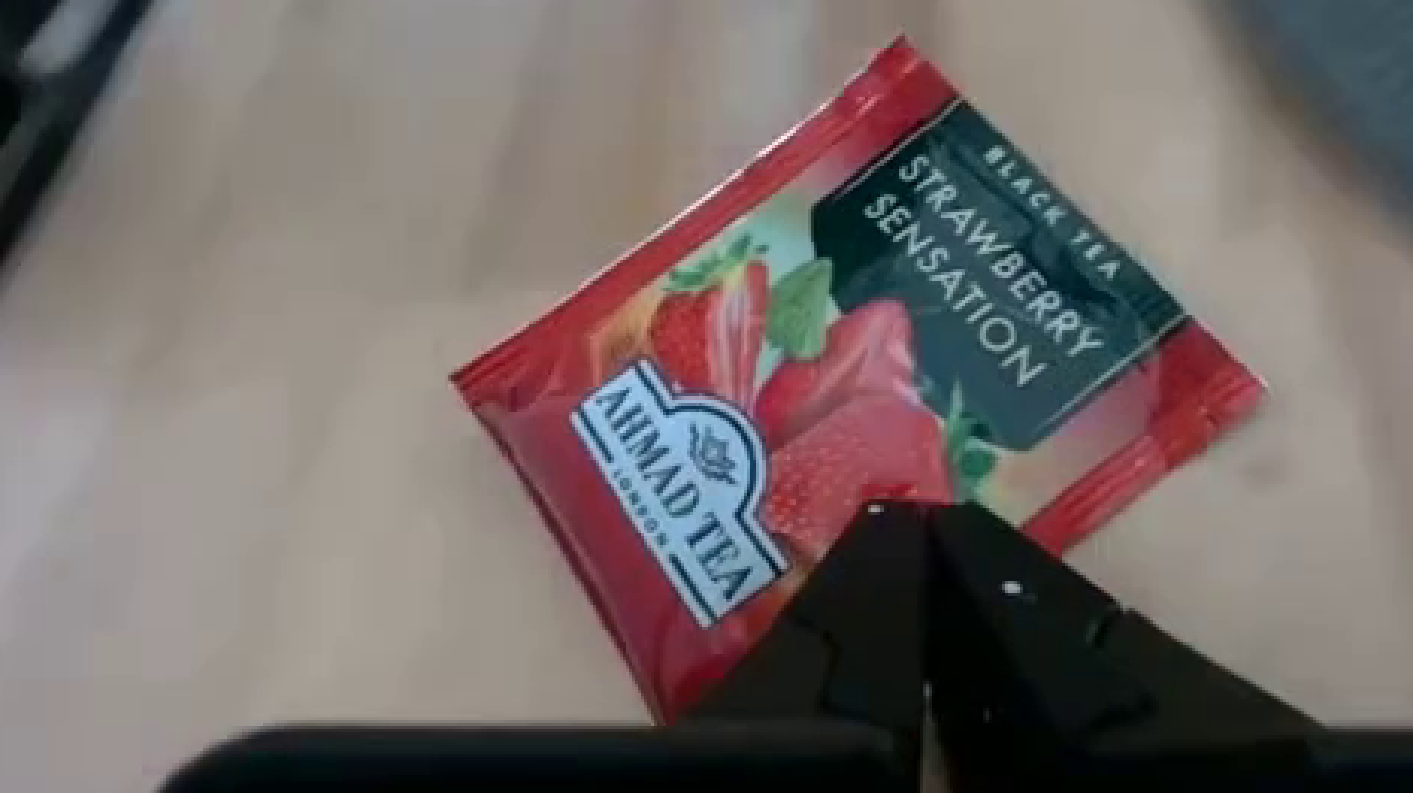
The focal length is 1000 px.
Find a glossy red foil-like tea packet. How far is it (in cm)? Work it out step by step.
Location: (851, 425)
Edges: (588, 593), (1087, 215)
Apparent size = √((1087 − 588)² + (593 − 215)²) = 626 px
Physical size ≈ 7.3 cm
Depth = focal length × physical size / apparent size = 1000 × 7.3 / 626 = 11.7 cm
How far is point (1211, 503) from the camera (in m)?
0.103
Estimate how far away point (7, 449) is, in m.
0.161
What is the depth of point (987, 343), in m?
0.114
